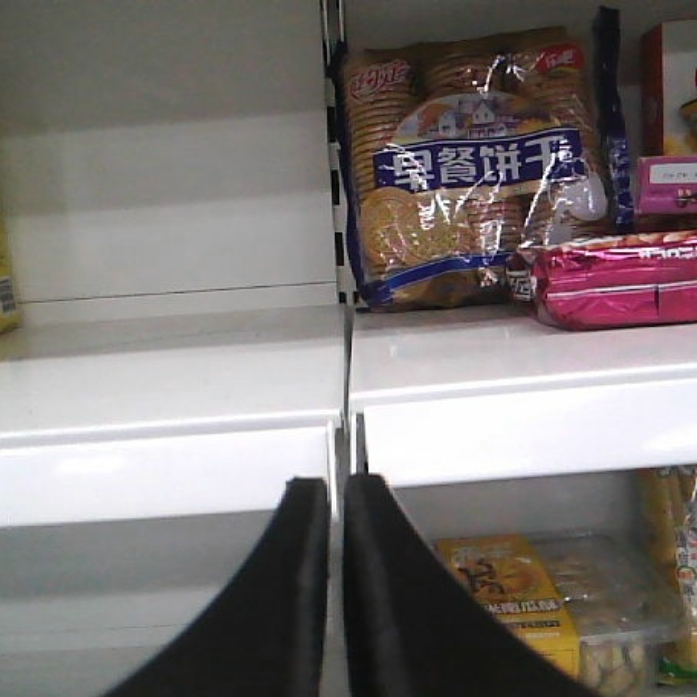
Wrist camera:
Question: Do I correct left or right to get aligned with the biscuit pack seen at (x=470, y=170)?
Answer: right

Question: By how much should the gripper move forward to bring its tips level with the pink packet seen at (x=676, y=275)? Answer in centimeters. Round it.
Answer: 24 centimeters

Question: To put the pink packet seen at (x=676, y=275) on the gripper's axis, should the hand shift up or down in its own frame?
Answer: down

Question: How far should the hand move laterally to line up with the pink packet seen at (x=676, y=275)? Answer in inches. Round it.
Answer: right: 6 inches

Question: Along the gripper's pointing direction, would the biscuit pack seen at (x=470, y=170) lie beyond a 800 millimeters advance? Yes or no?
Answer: no

